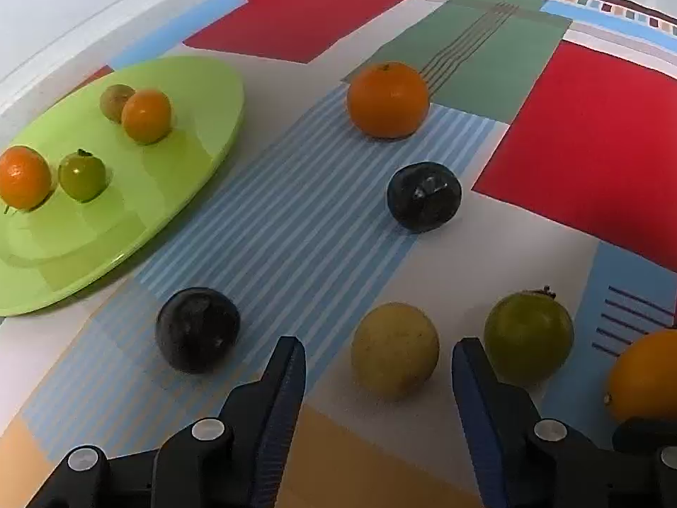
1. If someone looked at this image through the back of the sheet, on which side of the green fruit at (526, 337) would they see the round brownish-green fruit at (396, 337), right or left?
Right.
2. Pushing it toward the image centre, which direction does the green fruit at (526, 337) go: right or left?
Left.
